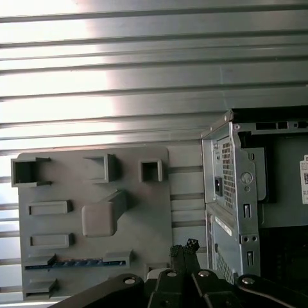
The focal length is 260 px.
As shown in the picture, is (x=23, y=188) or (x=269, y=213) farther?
(x=23, y=188)

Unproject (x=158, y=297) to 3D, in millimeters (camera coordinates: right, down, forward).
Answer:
(1, 48, 85)

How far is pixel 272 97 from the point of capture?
372 millimetres

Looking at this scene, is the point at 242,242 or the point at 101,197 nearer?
the point at 242,242

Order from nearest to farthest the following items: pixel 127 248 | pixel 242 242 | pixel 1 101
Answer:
1. pixel 242 242
2. pixel 127 248
3. pixel 1 101

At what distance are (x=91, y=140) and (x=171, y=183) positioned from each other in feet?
0.440

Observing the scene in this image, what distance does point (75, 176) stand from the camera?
37.2cm

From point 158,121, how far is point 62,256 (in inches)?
9.45

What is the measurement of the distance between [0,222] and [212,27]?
429 millimetres

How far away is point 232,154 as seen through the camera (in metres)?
0.207

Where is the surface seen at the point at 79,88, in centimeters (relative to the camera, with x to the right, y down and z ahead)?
(-11.1, -9.8, 38.5)

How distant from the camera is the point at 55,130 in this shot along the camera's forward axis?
384 millimetres

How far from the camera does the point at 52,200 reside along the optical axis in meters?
0.370

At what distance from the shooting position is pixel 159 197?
0.368 metres

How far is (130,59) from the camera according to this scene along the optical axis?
384mm

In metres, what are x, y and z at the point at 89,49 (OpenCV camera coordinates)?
(-0.097, -0.157, 0.388)

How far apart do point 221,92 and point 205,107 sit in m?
0.034

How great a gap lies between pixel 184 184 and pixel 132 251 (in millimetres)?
123

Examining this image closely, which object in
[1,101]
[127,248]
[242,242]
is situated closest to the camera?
[242,242]

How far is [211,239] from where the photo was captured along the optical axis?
334mm

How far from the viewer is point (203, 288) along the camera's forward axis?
94mm

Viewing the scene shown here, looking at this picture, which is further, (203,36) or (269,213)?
(203,36)
